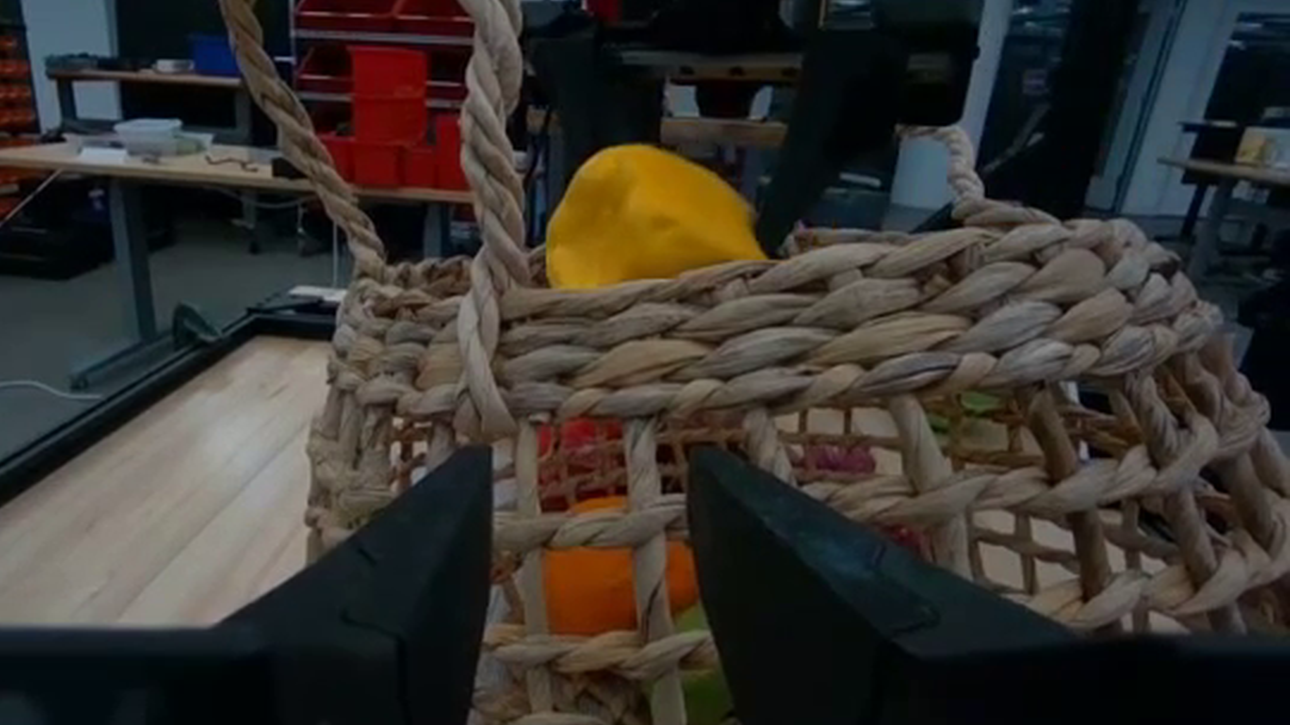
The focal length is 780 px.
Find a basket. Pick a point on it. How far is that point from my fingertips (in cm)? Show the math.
Where the fingertips would meet: at (604, 488), depth ≈ 11.0 cm
Basket: at (809, 358), depth ≈ 14.9 cm
Ahead = object depth - fingertip depth = 14.9 - 11.0 = 3.9 cm
Right of the fingertips ≈ 4.3 cm
Down from the fingertips ≈ -1.8 cm
Total distance = √(ahead² + right² + down²) = √(3.9² + 4.3² + (-1.8)²) = 6.1 cm
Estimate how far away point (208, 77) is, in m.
3.487
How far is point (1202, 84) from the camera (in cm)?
428.7
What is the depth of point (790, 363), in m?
0.150
